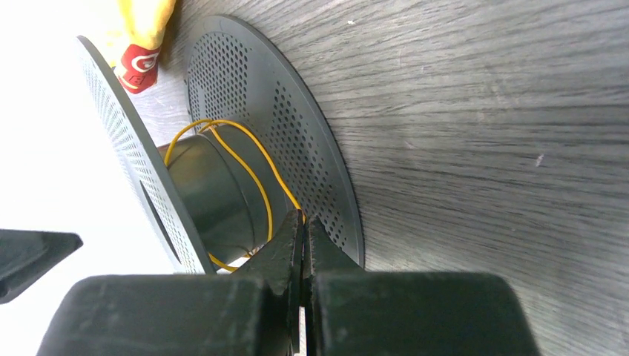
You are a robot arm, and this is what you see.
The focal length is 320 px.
For pixel (x=169, y=334) versus pixel (x=458, y=38), the deeper object is pixel (x=458, y=38).
Pixel (x=204, y=217) appears at a camera distance of 6.7 inches.
From the viewpoint of this photo, pixel (x=517, y=125) is 2.9 inches away.
Out of pixel (x=374, y=21) and pixel (x=591, y=140), the one further from the camera is pixel (x=374, y=21).
Pixel (x=555, y=196) appears at a camera distance of 2.9 inches.
